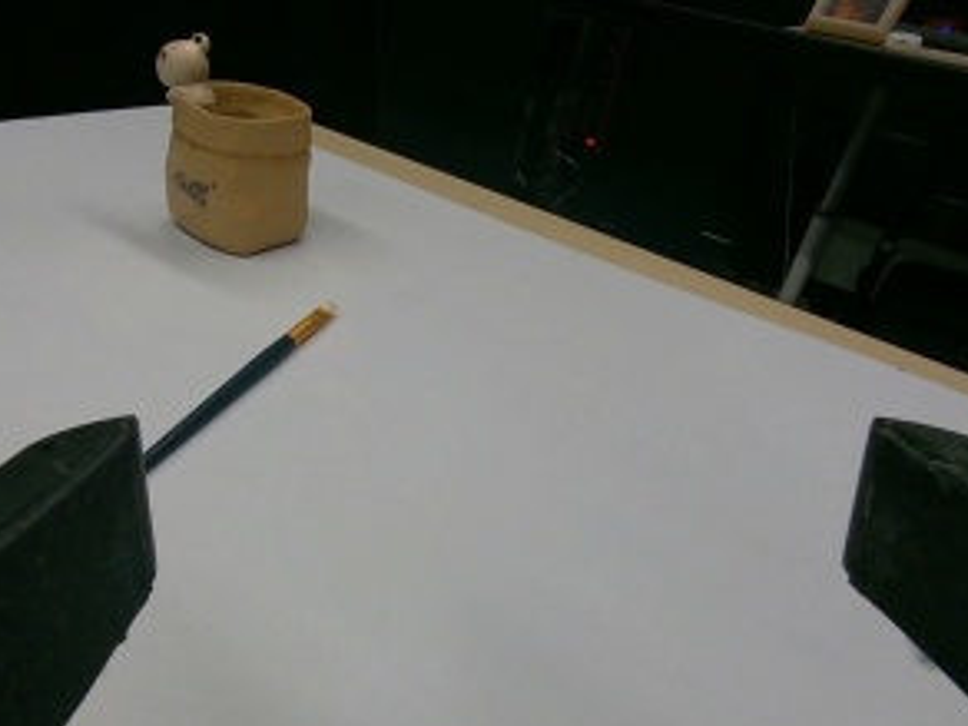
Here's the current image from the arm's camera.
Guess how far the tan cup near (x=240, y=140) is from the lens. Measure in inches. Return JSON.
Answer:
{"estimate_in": 14.6}
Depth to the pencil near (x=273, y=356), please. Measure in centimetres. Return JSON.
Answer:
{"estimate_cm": 31.8}
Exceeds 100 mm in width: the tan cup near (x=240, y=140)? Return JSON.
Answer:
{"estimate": false}
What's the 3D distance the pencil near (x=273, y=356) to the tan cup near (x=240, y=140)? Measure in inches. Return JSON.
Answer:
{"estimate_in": 5.1}
